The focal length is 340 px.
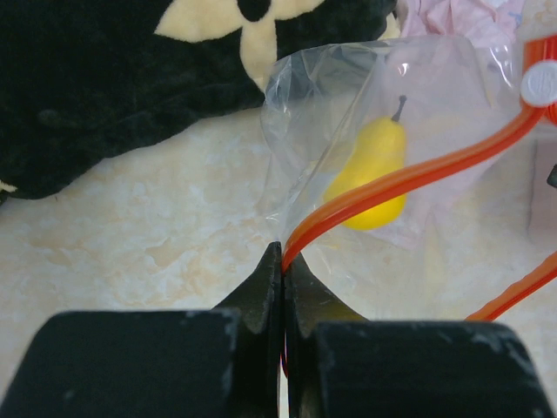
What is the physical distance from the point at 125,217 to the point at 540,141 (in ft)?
1.764

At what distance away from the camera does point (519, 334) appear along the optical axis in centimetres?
41.1

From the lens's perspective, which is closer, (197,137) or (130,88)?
(130,88)

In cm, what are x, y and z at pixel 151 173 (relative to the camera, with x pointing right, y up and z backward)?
(-15.2, 4.1, -39.3)

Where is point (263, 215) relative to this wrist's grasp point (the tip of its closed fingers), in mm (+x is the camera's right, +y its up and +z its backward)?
(-24, 12, -249)

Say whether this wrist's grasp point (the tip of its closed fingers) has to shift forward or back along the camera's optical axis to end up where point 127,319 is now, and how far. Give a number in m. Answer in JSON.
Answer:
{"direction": "back", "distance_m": 0.115}

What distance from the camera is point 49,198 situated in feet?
1.235

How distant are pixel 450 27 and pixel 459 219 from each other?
23.0cm

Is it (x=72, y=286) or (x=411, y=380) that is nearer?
(x=411, y=380)

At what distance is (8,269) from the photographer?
0.362 metres

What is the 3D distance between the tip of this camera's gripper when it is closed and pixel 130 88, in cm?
23.2

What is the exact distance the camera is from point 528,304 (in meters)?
0.418

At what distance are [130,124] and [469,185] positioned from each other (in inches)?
15.63

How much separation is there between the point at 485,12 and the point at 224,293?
450 mm

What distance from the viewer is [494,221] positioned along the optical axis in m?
0.429

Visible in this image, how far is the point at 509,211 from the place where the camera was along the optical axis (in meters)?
0.433

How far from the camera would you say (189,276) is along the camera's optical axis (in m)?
0.381

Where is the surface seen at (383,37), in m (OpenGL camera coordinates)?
(0.110, 0.188, -0.368)

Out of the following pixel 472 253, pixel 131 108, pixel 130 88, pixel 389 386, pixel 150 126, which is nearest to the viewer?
pixel 389 386

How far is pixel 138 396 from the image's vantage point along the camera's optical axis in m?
0.030

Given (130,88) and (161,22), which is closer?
(161,22)

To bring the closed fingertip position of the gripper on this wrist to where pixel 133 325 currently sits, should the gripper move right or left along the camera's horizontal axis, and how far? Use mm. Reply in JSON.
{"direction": "left", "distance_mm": 16}

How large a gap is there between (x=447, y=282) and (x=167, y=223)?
1.118 ft

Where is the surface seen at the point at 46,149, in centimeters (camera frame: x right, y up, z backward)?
(-20.8, 5.3, -29.6)

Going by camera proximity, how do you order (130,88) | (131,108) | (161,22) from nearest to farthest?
(161,22), (130,88), (131,108)

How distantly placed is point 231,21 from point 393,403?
31.2cm

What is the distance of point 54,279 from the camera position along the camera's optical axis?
366 mm
